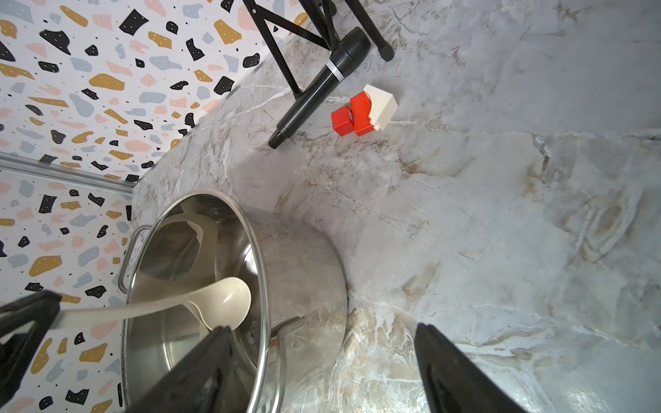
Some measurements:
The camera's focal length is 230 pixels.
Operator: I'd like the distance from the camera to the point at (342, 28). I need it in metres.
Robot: 0.415 metres
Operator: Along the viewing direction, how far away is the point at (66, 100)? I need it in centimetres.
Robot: 52.8 centimetres
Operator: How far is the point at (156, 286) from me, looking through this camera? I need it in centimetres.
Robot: 32.8 centimetres
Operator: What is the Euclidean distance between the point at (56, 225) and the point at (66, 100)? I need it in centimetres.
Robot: 33.8 centimetres
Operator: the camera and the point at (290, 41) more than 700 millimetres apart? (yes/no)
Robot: no
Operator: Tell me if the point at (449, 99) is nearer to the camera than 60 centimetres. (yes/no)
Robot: yes
